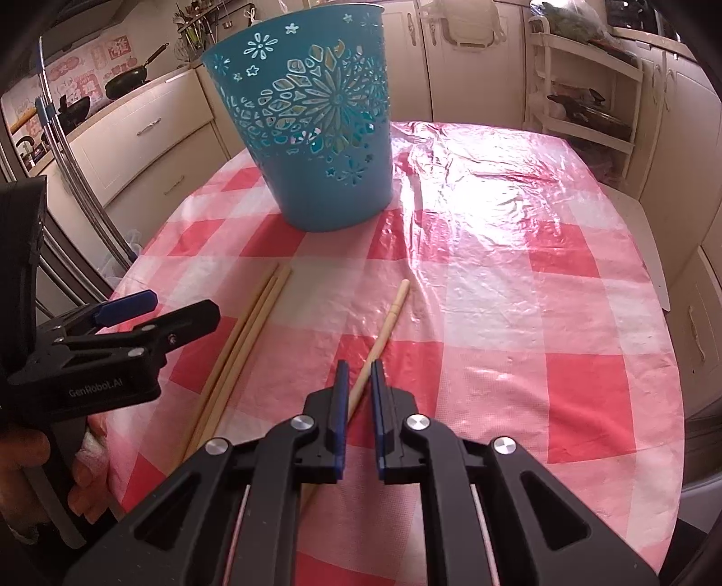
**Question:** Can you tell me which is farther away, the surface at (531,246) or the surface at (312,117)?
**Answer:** The surface at (531,246)

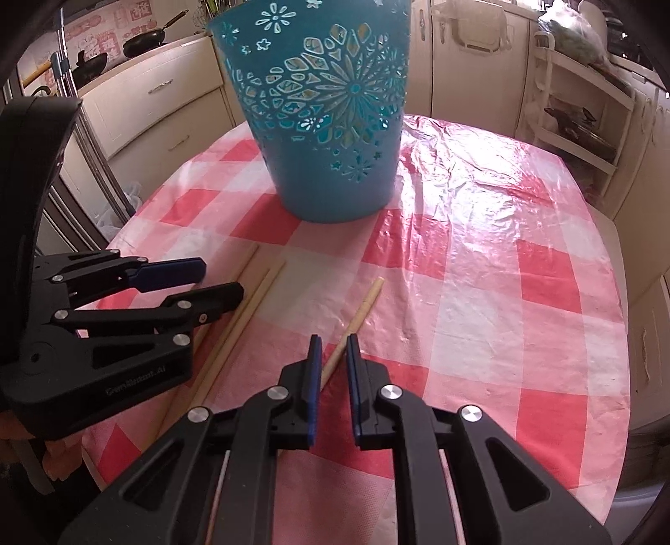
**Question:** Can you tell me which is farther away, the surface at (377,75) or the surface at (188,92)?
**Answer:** The surface at (188,92)

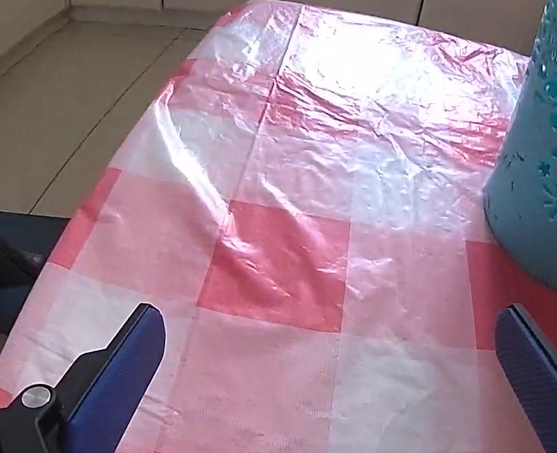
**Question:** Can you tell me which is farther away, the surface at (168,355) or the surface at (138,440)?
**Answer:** The surface at (168,355)

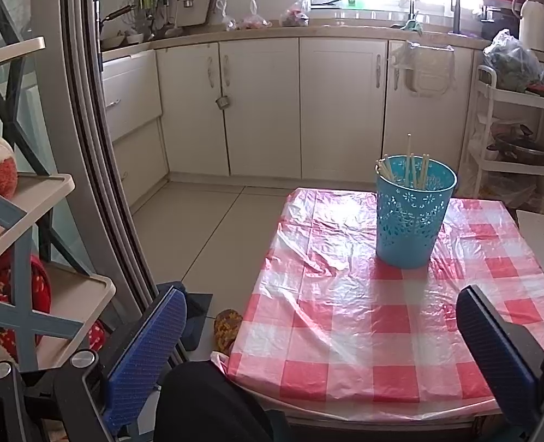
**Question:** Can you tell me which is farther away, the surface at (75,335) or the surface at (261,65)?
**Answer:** The surface at (261,65)

